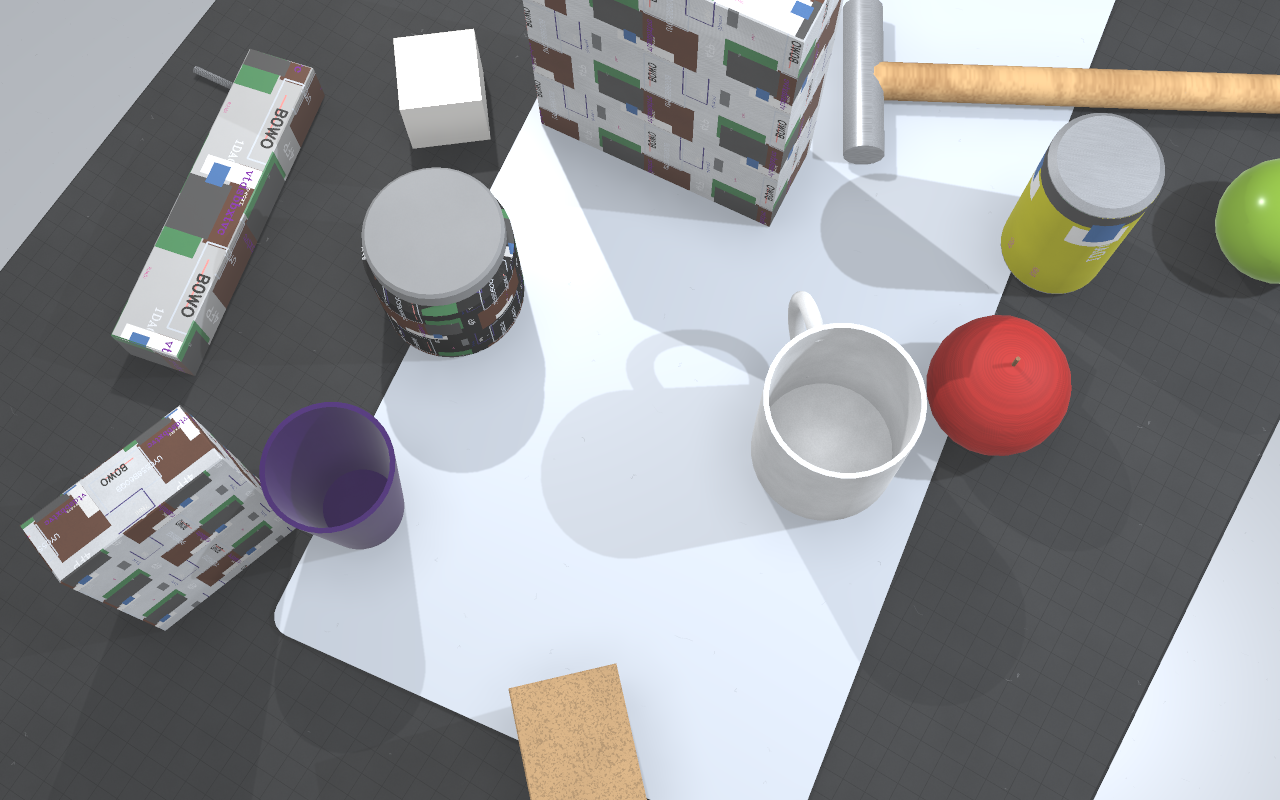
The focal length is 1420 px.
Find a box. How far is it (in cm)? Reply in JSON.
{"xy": [220, 213], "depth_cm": 89.2}
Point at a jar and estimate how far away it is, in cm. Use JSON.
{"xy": [443, 261], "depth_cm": 81.2}
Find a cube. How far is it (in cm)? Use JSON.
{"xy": [441, 88], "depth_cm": 90.0}
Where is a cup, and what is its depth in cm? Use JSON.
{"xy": [334, 475], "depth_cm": 86.5}
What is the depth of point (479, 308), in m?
0.83
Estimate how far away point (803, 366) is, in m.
0.85
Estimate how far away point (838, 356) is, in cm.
83.8
